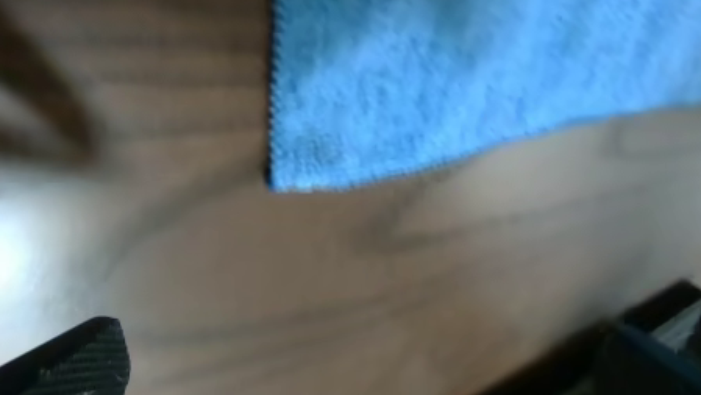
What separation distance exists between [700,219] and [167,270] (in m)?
0.384

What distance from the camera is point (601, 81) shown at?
0.202m

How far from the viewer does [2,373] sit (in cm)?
7.1

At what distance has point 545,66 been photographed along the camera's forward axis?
17.7 centimetres

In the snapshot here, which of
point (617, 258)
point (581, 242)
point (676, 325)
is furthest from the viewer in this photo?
point (676, 325)

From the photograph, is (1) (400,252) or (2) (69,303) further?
(1) (400,252)

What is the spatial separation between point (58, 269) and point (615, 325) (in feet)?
1.275

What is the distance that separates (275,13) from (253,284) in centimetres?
8.1

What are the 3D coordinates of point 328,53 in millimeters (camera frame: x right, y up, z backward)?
(-6, 36, -127)

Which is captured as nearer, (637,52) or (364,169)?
(364,169)

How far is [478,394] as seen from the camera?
30.4 centimetres

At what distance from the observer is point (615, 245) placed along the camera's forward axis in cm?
30.2

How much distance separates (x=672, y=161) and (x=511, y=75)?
178mm

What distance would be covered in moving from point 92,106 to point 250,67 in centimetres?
3.5

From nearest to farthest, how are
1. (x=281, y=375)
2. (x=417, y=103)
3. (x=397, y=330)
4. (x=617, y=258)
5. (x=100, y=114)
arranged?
(x=100, y=114), (x=417, y=103), (x=281, y=375), (x=397, y=330), (x=617, y=258)

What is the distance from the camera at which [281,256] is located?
15.6 cm

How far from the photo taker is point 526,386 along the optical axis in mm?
335

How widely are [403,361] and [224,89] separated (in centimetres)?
15.9

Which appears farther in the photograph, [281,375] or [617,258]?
[617,258]

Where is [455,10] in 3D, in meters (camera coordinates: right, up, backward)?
(0.030, 0.053, -0.141)

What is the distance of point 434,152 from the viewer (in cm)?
16.8

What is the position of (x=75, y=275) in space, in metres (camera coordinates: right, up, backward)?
(-0.065, -0.018, -0.122)

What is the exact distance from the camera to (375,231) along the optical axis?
6.84 inches
